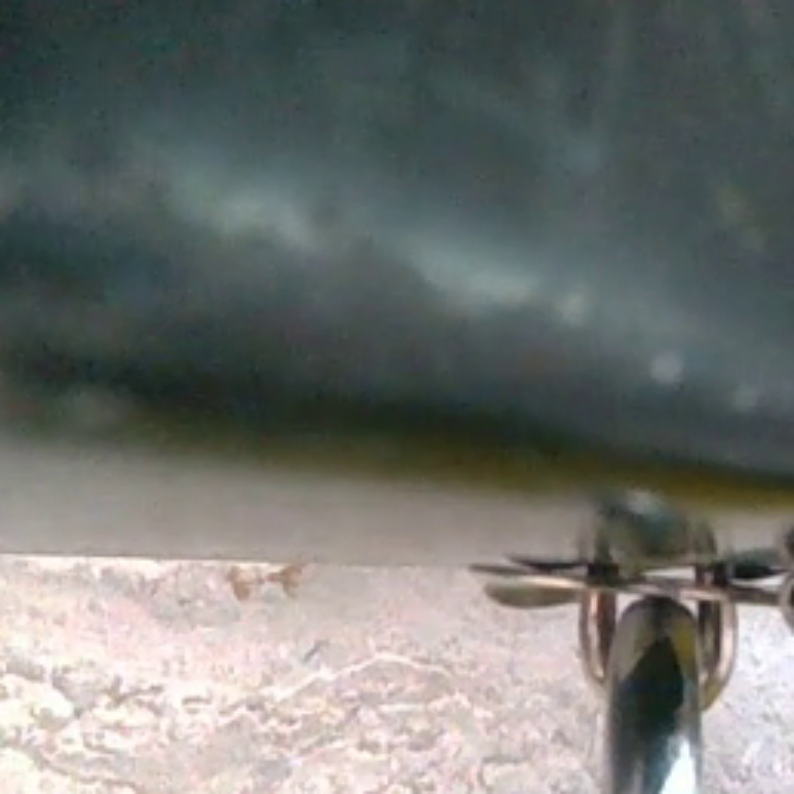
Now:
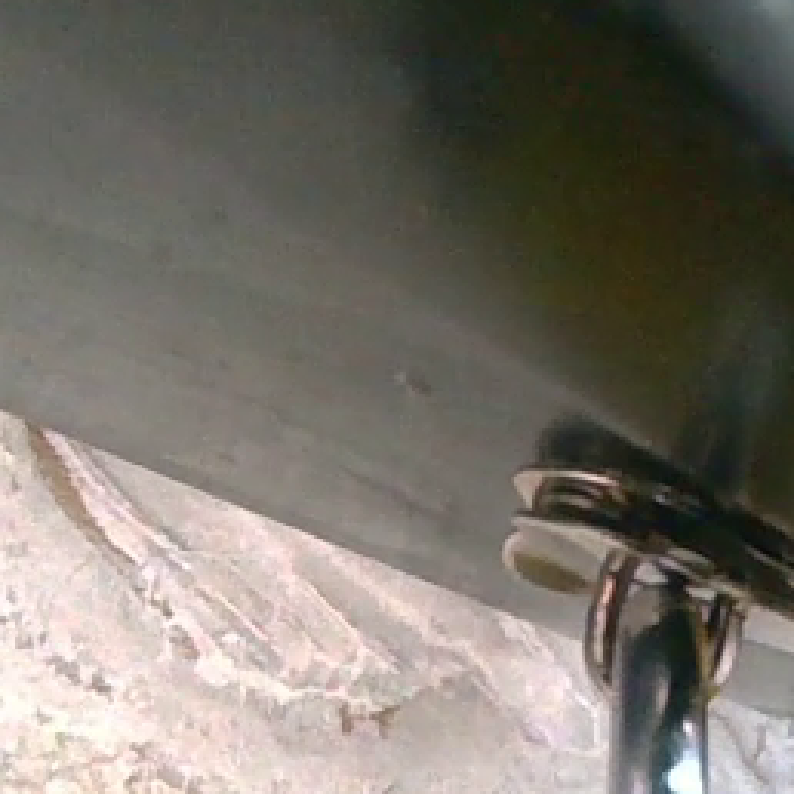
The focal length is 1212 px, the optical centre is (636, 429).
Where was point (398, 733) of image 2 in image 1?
[311, 591]
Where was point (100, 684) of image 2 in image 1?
out of view
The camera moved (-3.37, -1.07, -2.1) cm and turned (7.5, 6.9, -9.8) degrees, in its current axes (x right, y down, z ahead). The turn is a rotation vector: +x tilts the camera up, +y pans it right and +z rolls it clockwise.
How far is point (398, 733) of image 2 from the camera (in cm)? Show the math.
In image 1: (311, 591)
Lens distortion: small
Without the rotation = (311, 591) rotated by (-7.5, -6.9, 9.8) degrees = (100, 691)
Parallax in x = 100 - 398 = -298 px
Pixels from centre = 100 - 636 = -536 px
Depth = (focal length × move right - pixels from centre × move ahead) / parallax = (1212 × (-3.37) - (-536) × (-2.1)) / (-298) = (-4084.44 - 1125.6) / (-298) = -5210.04 / (-298) = 17.5 cm
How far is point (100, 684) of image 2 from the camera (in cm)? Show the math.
In image 1: out of view, so can't triangulate
Estimated depth ≈ 13.3 cm
